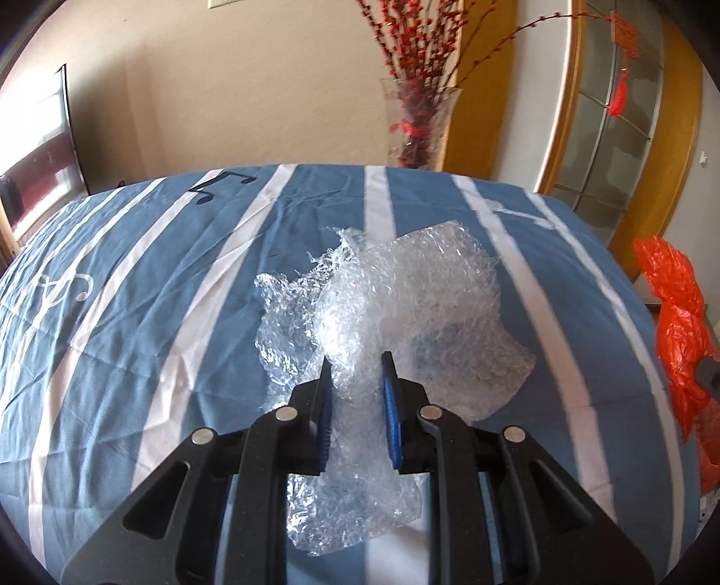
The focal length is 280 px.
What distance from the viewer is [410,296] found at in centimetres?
14.2

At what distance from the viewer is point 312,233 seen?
9.82 inches

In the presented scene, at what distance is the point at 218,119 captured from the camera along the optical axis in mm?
624

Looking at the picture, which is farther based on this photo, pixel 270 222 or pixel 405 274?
pixel 270 222

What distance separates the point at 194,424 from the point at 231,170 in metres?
0.389

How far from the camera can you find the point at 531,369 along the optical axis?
0.493 feet

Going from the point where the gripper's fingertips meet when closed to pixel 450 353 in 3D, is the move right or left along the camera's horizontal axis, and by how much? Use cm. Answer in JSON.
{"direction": "right", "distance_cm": 5.1}

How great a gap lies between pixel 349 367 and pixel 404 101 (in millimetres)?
415

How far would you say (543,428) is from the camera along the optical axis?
0.410 ft

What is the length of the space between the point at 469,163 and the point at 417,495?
82.8 cm

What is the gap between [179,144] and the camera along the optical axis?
2.176 ft

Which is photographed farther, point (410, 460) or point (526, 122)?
point (526, 122)

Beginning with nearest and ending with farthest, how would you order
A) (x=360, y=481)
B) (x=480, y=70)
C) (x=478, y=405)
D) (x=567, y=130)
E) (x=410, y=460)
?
1. (x=410, y=460)
2. (x=360, y=481)
3. (x=478, y=405)
4. (x=480, y=70)
5. (x=567, y=130)

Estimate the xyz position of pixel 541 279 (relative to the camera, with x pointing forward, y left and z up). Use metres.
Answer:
(0.221, -0.174, 0.014)

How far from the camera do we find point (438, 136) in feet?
1.333

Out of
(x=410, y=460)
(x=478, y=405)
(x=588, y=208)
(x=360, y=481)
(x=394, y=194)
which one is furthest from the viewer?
(x=588, y=208)

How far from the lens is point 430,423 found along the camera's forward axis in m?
0.073

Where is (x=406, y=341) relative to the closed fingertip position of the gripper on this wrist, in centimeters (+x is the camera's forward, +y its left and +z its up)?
(0.2, -2.4, 1.2)

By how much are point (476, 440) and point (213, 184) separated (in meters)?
0.422

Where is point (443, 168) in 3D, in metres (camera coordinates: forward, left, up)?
(0.727, -0.249, 0.369)

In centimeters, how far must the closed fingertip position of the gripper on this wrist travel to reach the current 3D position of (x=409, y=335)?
3.0

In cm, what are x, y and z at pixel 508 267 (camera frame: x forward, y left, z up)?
(22.9, -13.9, 2.4)

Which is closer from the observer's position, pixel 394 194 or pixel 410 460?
pixel 410 460

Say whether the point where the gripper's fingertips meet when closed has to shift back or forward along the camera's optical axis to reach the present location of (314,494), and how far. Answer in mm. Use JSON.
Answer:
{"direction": "back", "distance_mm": 32}

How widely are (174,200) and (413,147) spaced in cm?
38.6

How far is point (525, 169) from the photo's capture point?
0.709 m

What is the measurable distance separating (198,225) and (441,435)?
300mm
